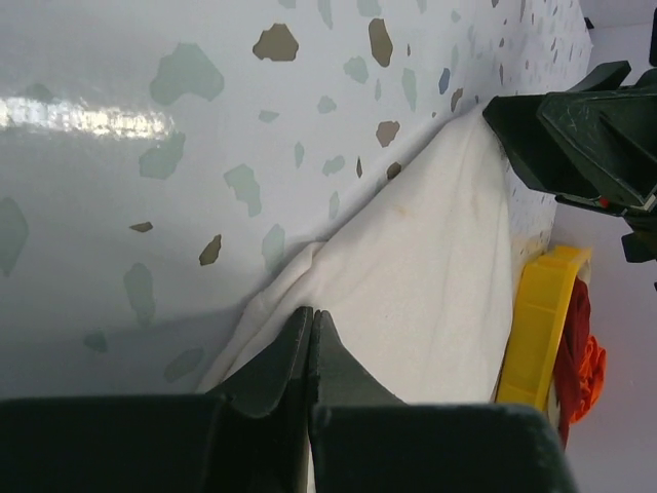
Question: the spot at pixel <388, 138> or the spot at pixel <305, 382> nearer to camera
(A) the spot at pixel <388, 138> (B) the spot at pixel <305, 382>
Answer: B

Question: Say the depth of the spot at pixel <598, 159>.
(A) 21.2 centimetres (B) 37.6 centimetres
Answer: A

Question: Is the distance from the camera to the spot at pixel <13, 160> greater than the distance to the spot at pixel <209, 369>?
(A) Yes (B) No
Answer: B

Question: Distance to the spot at pixel <541, 47> exceeds distance to the spot at pixel <493, 172> by how much?
(A) 10.8 centimetres (B) 5.7 centimetres
Answer: A

